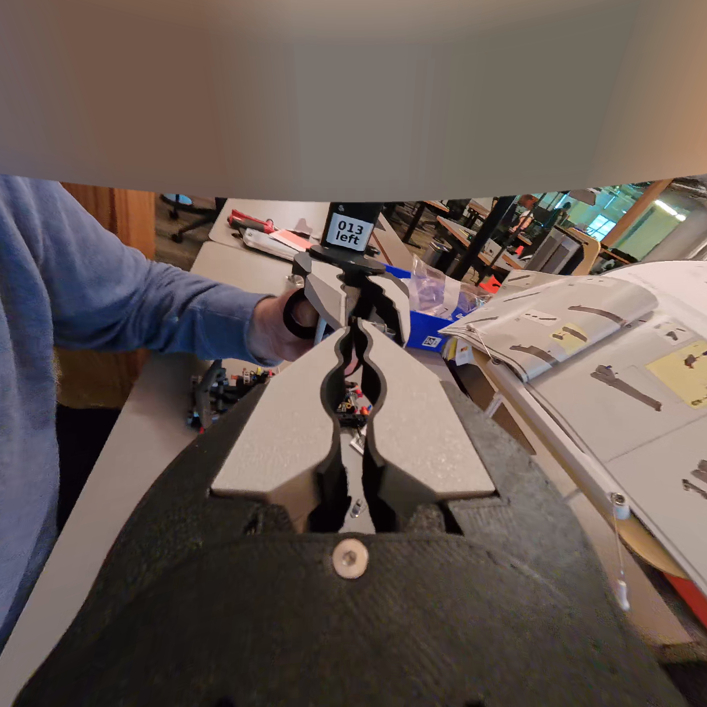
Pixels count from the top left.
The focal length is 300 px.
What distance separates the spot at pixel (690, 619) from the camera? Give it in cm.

~101.7 cm

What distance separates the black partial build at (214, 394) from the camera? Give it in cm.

~39.1 cm

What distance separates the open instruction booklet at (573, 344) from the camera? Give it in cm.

~37.4 cm

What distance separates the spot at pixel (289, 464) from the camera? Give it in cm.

~6.9 cm

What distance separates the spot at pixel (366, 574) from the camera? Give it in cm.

~4.8 cm

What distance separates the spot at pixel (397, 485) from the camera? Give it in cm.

~6.9 cm

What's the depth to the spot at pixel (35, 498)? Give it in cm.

~24.4 cm

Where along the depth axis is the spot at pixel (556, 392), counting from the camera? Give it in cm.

~36.2 cm

